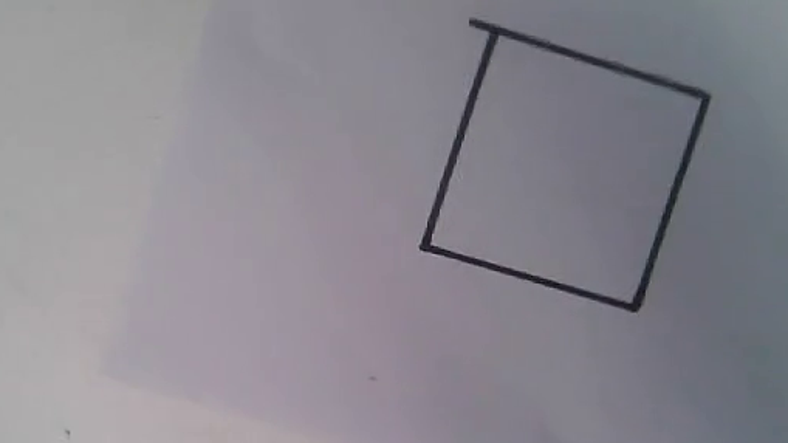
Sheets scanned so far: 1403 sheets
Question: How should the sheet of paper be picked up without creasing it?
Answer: Gently, by its edge

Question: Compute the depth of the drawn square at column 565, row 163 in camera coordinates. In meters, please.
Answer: 0.273

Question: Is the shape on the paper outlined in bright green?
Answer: No, the shape's outline is black or very dark.

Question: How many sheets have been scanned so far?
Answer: So far, 1403 sheets have been scanned.

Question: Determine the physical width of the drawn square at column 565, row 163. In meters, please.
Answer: 0.081

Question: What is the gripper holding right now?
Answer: Nothing that can be seen

